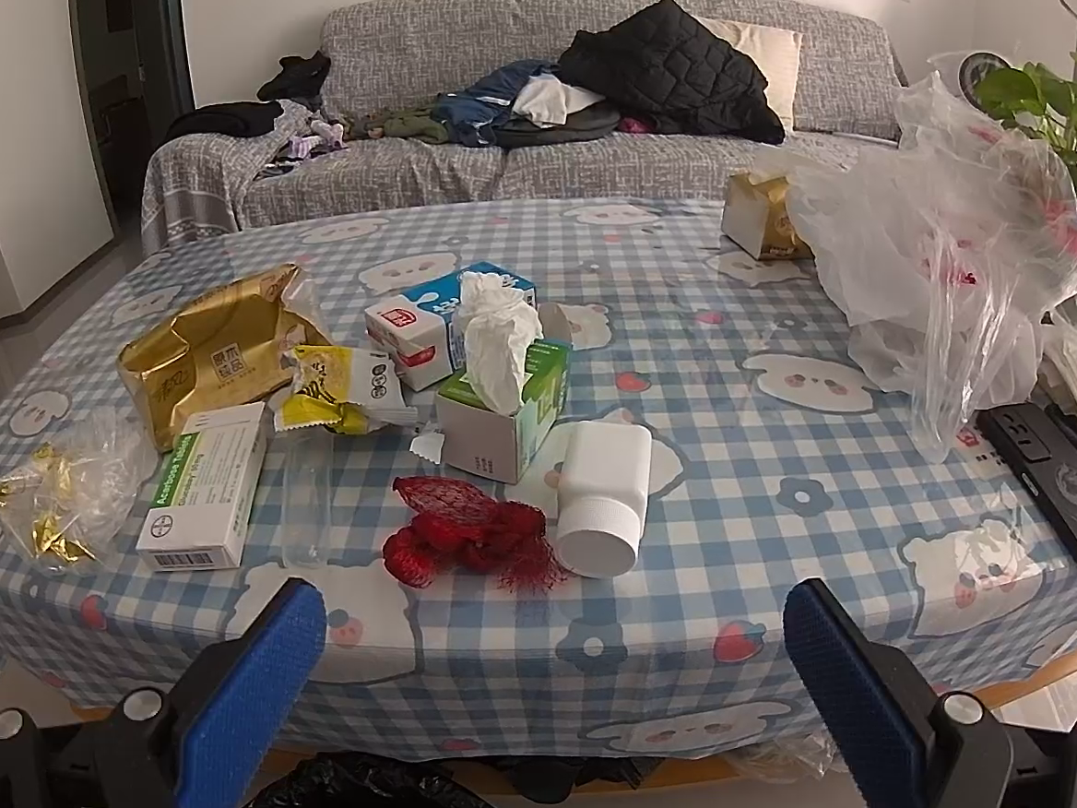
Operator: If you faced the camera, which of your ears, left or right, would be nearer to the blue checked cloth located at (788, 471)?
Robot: left
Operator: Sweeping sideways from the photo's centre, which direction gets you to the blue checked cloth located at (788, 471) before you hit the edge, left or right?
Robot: right
